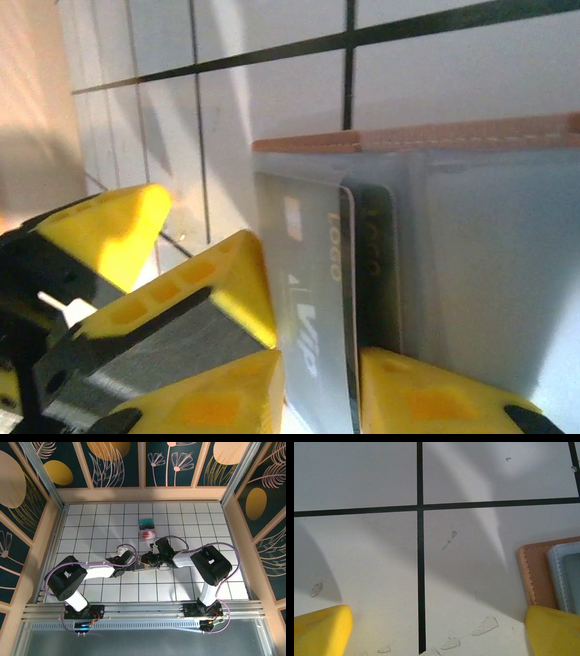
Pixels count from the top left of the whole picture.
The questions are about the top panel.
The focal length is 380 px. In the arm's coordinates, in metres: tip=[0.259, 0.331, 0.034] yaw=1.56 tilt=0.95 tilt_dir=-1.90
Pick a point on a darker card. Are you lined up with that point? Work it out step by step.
Darker card: at (379, 271)
Where the gripper would land if lowered straight down: (336, 359)
Error right in the image ≈ 0.009 m
Error up in the image ≈ 0.024 m
Image right, in the arm's axes = (cos(yaw), sin(yaw)) = (cos(1.56), sin(1.56)) = (0.011, 1.000)
Image up, in the arm's axes = (-sin(yaw), cos(yaw)) = (-1.000, 0.011)
Move = error right · image right + error up · image up = 0.009 · (0.011, 1.000) + 0.024 · (-1.000, 0.011) = (-0.024, 0.009) m
Target = tip + move = (0.259, 0.331) + (-0.024, 0.009) = (0.235, 0.340) m
Distance to move = √((-0.024)² + 0.009²) = 0.026 m
Lined up (within 0.02 m)? 0.026 ≥ 0.02, so no
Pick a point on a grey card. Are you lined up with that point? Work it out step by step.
Grey card: at (310, 310)
Where the gripper would land if lowered straight down: (336, 359)
Error right in the image ≈ -0.012 m
Error up in the image ≈ 0.009 m
Image right, in the arm's axes = (cos(yaw), sin(yaw)) = (cos(1.56), sin(1.56)) = (0.011, 1.000)
Image up, in the arm's axes = (-sin(yaw), cos(yaw)) = (-1.000, 0.011)
Move = error right · image right + error up · image up = -0.012 · (0.011, 1.000) + 0.009 · (-1.000, 0.011) = (-0.009, -0.012) m
Target = tip + move = (0.259, 0.331) + (-0.009, -0.012) = (0.250, 0.319) m
Distance to move = √((-0.009)² + (-0.012)²) = 0.015 m
Lined up (within 0.02 m)? 0.015 < 0.02, so yes
